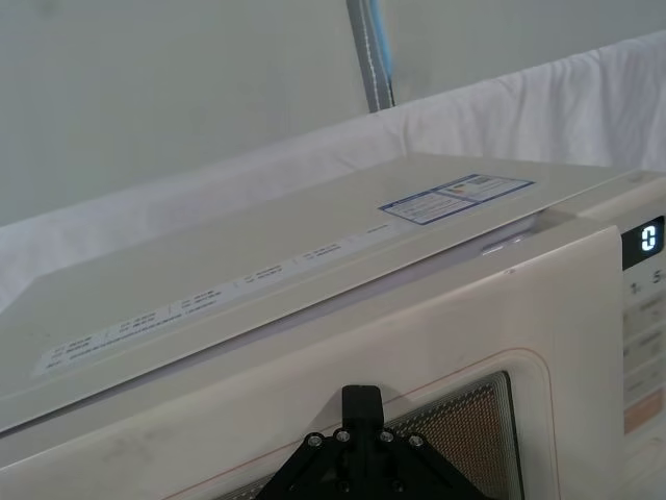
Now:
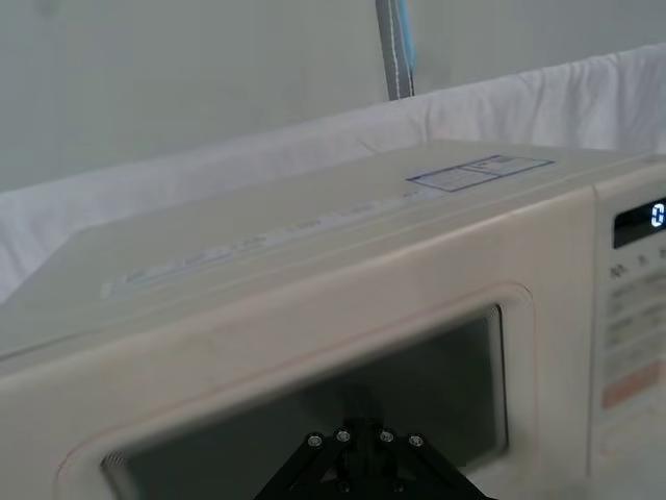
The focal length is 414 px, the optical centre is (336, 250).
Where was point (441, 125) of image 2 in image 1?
[421, 136]
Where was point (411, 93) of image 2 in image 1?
[391, 101]
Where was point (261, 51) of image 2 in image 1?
[233, 68]
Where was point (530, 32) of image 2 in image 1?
[509, 32]
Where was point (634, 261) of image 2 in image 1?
[627, 290]
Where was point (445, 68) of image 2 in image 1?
[425, 73]
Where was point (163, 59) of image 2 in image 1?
[132, 84]
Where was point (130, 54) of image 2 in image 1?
[96, 80]
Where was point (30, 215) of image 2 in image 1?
out of view
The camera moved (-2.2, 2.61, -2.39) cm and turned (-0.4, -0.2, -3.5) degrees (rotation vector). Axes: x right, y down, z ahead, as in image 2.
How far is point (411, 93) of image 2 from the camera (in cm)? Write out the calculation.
Same point in image 1: (391, 101)
Lens distortion: small
Corrected for the turn = (391, 101) rotated by (0.4, 0.2, 3.5) degrees = (402, 101)
Disparity in x = 402 - 411 = -9 px, too small to triangulate
Depth ≈ 81.3 cm
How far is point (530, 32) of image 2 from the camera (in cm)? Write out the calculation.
Same point in image 1: (509, 32)
Lens distortion: small
Corrected for the turn = (509, 32) rotated by (0.4, 0.2, 3.5) degrees = (524, 39)
Disparity in y = 39 - 32 = 7 px, too small to triangulate
Depth ≈ 86.1 cm
